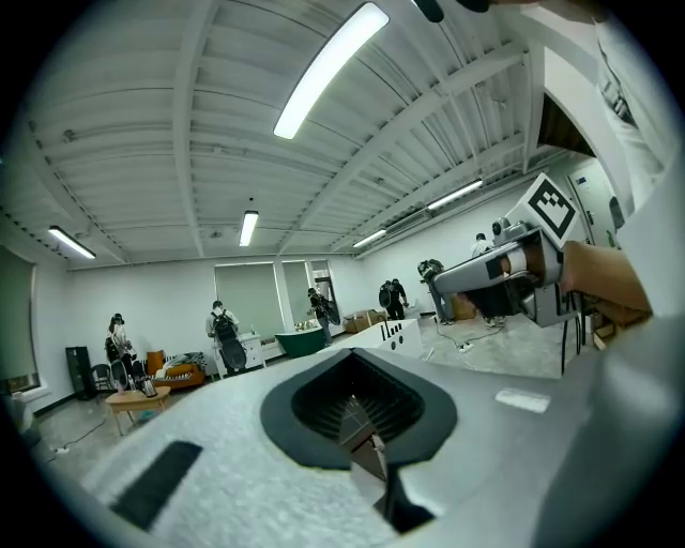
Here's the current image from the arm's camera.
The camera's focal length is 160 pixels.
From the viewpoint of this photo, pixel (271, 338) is 12.6 feet away.
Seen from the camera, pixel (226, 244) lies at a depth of 10.5 feet.
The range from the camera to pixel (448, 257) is 13.1 feet.
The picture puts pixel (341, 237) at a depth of 15.7 feet.
